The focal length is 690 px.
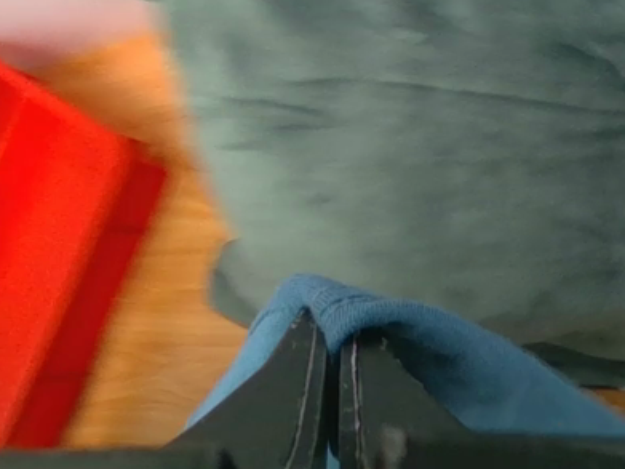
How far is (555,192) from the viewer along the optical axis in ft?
0.990

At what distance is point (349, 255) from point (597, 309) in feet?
0.418

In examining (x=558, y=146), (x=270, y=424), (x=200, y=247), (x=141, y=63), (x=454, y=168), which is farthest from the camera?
(x=141, y=63)

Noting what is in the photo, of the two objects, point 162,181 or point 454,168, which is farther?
point 162,181

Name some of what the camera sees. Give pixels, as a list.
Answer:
- t-shirt (491, 370)

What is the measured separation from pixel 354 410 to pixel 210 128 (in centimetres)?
30.6

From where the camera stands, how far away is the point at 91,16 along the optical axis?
652 millimetres

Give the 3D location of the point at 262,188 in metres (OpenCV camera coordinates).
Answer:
(-0.026, -0.025, 0.373)

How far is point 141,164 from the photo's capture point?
1.907 ft

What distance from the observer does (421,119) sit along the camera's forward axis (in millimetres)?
313

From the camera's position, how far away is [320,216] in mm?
362

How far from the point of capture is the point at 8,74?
0.650 metres

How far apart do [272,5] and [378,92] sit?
66mm

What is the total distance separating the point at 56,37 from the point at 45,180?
0.144m

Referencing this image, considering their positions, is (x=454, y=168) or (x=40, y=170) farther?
(x=40, y=170)

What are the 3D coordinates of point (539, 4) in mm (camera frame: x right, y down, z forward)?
(92, -93, 276)

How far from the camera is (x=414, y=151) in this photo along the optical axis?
1.050 ft

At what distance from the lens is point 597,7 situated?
0.266 meters
